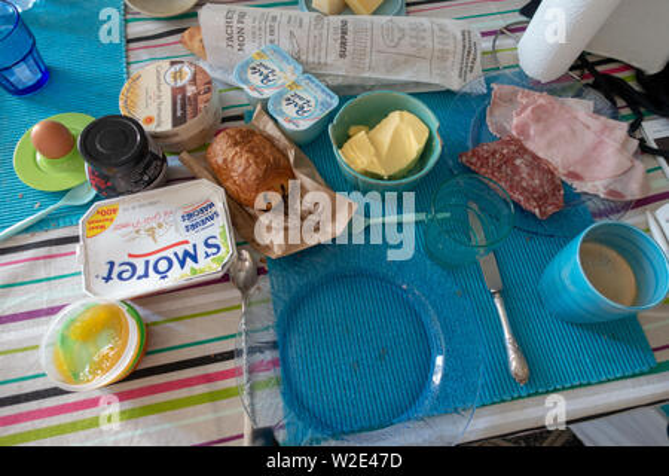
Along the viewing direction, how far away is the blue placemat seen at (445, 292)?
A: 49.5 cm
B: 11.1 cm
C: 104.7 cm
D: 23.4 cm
A

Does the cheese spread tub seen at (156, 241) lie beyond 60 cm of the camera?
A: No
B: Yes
A

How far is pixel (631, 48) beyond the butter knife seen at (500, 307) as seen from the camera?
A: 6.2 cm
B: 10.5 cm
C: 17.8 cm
B

